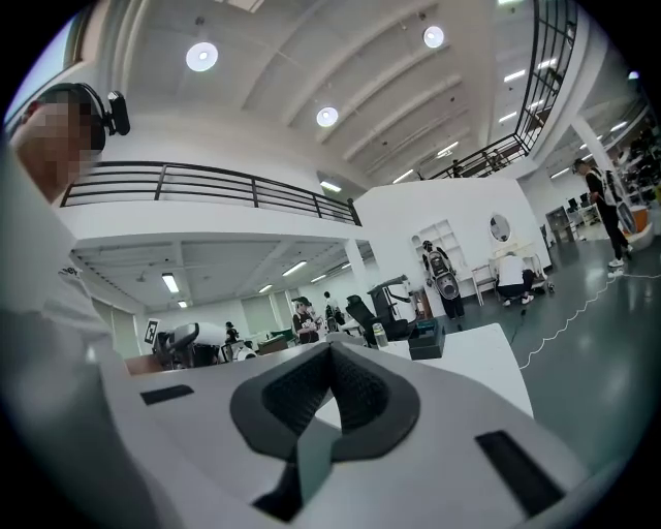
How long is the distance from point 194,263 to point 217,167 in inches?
73.69

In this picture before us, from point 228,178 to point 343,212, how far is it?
10.625 feet

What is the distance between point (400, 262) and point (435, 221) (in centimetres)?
128.8

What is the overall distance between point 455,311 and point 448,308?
0.15 m

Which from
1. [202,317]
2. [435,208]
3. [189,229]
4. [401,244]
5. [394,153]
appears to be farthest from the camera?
[394,153]

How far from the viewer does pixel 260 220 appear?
7.268 feet

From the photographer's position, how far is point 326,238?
3.21 meters

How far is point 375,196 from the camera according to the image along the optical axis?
405.0 cm

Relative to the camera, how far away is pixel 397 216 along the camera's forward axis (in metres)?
3.68

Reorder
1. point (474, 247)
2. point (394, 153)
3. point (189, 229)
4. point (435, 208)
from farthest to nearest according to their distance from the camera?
point (394, 153) → point (435, 208) → point (474, 247) → point (189, 229)

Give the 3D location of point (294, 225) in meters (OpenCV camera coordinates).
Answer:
(-0.657, -0.705, 2.648)

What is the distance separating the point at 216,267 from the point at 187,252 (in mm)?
973

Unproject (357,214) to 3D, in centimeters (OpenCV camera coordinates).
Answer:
(76.9, -154.6, 450.7)

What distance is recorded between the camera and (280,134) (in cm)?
351.3

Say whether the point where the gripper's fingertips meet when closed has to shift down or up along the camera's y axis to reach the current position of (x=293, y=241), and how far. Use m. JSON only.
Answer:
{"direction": "up", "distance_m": 0.524}

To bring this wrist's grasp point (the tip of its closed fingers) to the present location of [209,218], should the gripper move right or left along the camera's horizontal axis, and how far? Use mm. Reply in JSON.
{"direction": "left", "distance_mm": 1601}

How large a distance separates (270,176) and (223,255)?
195.7 cm

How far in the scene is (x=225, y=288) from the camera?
463.9 centimetres

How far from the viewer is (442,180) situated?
2.88m

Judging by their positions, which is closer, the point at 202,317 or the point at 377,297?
the point at 377,297

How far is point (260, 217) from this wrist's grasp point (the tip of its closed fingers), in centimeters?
251.9

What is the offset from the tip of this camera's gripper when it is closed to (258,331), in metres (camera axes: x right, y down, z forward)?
(-3.164, 2.766, 5.967)

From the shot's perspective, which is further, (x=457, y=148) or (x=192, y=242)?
(x=457, y=148)

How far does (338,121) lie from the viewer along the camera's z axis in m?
4.05

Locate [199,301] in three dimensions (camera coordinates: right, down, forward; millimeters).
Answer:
(-4876, 1302, 4654)

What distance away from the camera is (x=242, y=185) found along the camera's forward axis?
7.972 feet

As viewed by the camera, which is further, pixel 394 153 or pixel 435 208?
pixel 394 153
